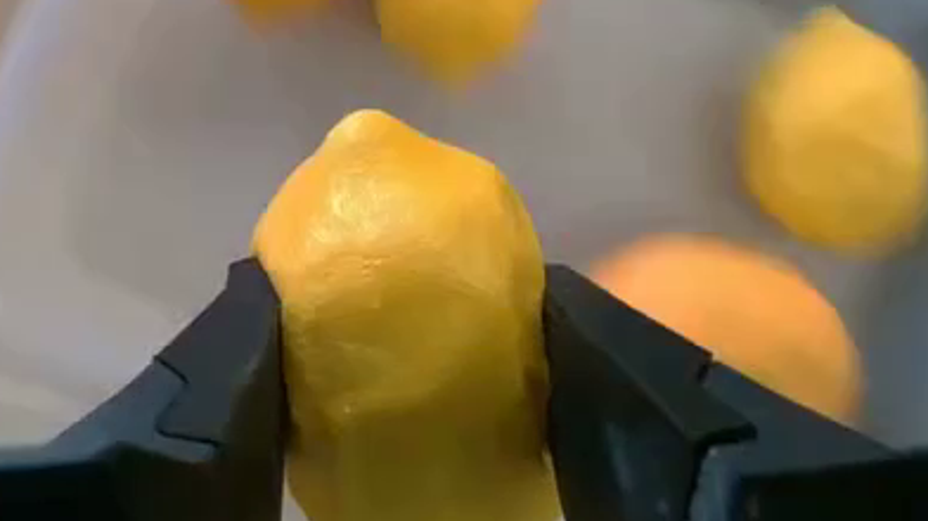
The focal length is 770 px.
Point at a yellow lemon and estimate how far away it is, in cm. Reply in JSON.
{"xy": [841, 133], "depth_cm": 21.4}
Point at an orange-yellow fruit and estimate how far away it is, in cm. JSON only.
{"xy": [730, 297], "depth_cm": 19.8}
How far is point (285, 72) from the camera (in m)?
0.246
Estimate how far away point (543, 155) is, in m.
0.250
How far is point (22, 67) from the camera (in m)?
0.240
